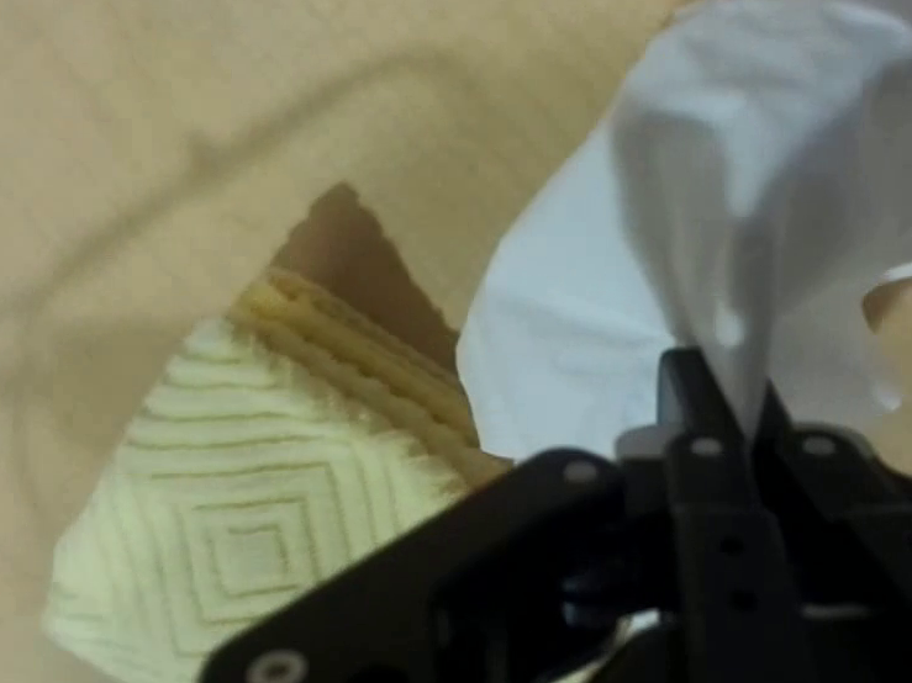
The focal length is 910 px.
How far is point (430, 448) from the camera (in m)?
0.29
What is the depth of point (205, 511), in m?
0.29
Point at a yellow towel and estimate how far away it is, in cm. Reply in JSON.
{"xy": [296, 450], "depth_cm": 28.3}
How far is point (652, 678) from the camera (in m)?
0.09
